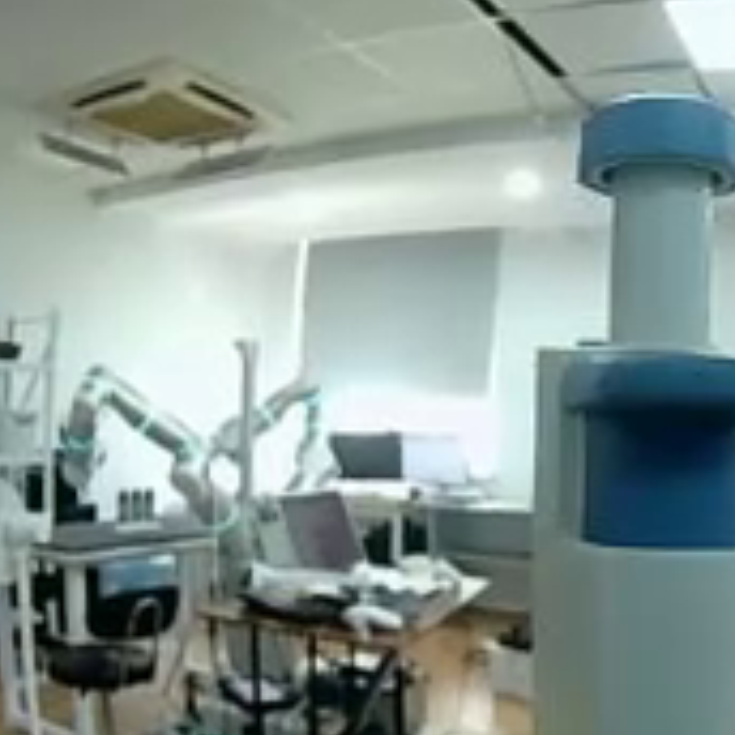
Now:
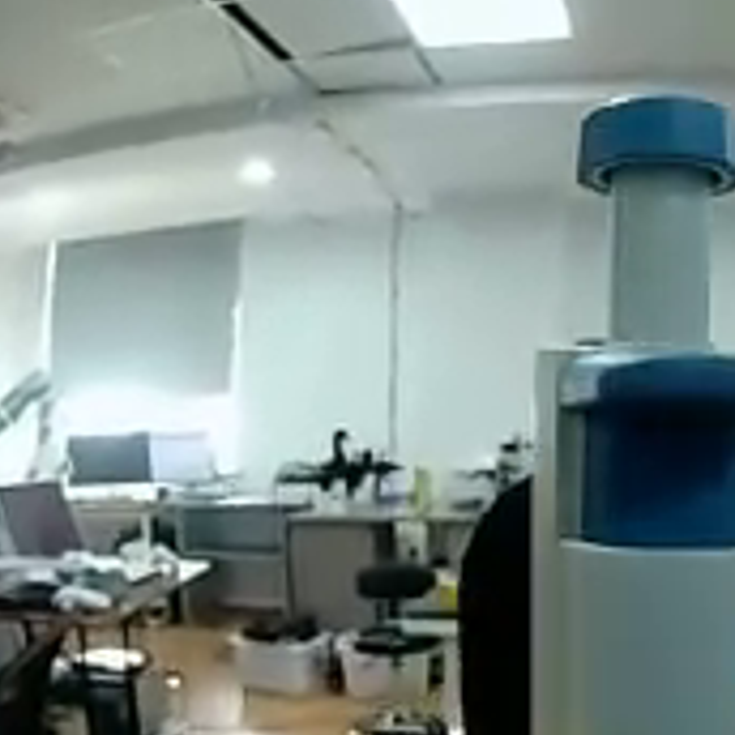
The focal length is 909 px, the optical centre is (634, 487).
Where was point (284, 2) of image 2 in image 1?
[561, 20]
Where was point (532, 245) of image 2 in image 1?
out of view
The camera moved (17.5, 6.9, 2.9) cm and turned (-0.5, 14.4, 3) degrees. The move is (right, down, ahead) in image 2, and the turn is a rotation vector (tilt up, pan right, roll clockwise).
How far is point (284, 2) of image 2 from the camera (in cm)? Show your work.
Same point in image 1: (561, 20)
Lens distortion: too large to triangulate
Depth by eye ≈ 267.7 cm
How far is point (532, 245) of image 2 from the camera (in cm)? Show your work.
Same point in image 1: out of view, so can't triangulate
Depth by eye ≈ 507.9 cm
